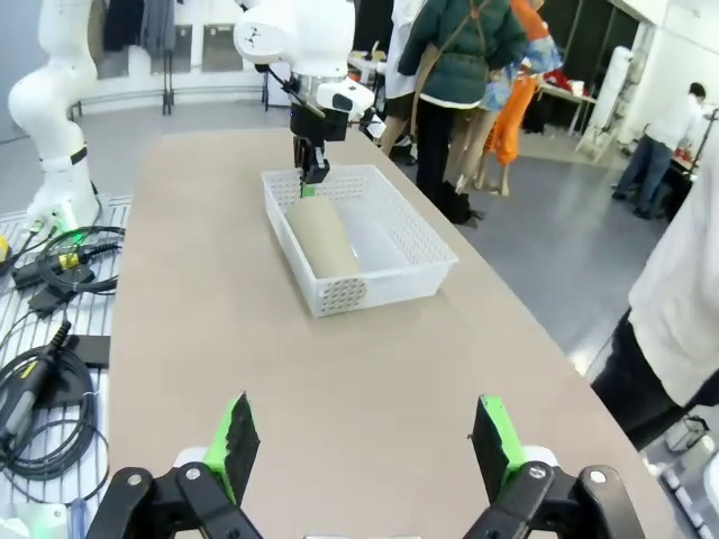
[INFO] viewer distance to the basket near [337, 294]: 50.5 cm.
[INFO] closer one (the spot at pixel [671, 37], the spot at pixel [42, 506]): The spot at pixel [42, 506].
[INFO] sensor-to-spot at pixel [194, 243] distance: 60.6 cm.
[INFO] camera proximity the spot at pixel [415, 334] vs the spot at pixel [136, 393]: The spot at pixel [136, 393].
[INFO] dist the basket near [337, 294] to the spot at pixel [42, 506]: 50.6 cm.
